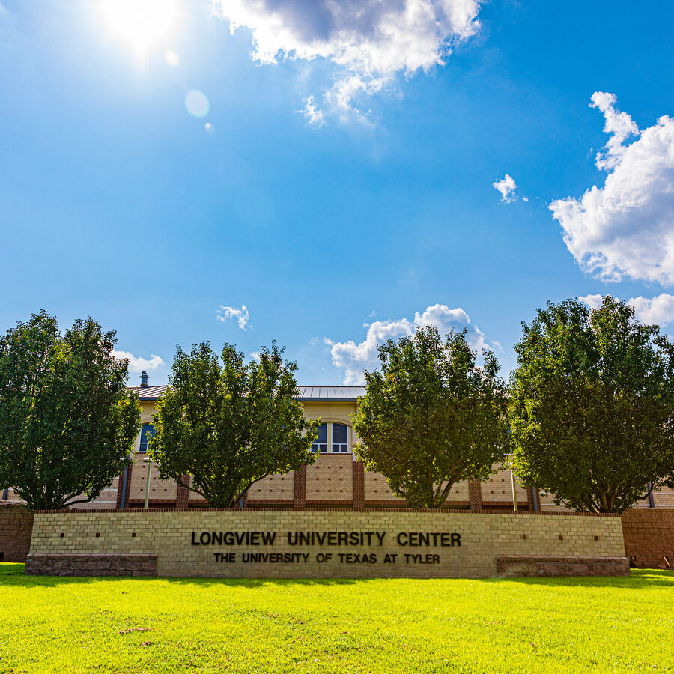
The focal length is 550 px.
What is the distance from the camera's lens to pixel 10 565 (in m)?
23.2

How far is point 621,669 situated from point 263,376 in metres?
19.6

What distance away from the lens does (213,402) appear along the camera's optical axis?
24703 millimetres

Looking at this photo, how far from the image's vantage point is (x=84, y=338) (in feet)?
84.9

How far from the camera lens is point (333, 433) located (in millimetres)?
35312

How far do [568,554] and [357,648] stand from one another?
13.8m

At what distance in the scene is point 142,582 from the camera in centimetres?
1712

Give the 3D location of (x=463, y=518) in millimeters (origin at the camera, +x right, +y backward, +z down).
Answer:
(4733, -20500, 6771)

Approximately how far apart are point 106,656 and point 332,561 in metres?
12.1

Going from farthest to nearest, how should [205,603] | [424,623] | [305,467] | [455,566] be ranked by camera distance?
[305,467], [455,566], [205,603], [424,623]

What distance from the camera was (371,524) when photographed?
20.2 metres

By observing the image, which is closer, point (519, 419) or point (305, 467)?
point (519, 419)

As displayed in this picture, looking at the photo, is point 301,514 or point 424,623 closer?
point 424,623

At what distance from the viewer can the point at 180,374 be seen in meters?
25.2

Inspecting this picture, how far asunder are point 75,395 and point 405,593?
16.7m

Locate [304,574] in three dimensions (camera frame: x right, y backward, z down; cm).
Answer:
(-116, -1952, 841)

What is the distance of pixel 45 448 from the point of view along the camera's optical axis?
23.5 meters

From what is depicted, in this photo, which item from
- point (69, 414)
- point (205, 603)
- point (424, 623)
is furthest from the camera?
point (69, 414)

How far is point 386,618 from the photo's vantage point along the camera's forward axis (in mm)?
11055

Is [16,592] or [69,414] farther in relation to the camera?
[69,414]

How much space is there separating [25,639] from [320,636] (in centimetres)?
502

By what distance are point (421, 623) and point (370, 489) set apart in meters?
23.4

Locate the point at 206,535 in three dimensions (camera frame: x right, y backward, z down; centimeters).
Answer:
(-474, -1994, 721)
